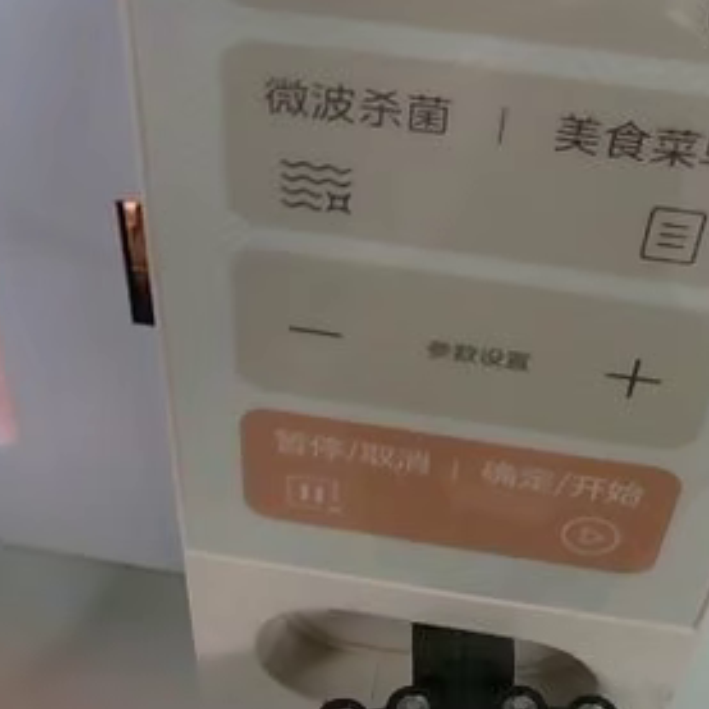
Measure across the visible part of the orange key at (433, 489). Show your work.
Actual span ≈ 5.9 cm
Edge pixels: (240, 460), (668, 525)
Span in pixels = √((668 - 240)² + (525 - 460)²) = 433 px
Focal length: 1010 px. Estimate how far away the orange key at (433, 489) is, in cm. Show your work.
Distance from the camera = focal length · actual span / span in pixels = 1010 · 5.9 / 433 = 13.8 cm
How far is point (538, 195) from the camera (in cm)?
10.6
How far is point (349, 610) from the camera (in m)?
0.158
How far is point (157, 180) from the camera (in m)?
0.113
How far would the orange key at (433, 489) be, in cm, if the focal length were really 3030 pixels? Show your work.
Distance from the camera = focal length · actual span / span in pixels = 3030 · 5.9 / 433 = 41.3 cm
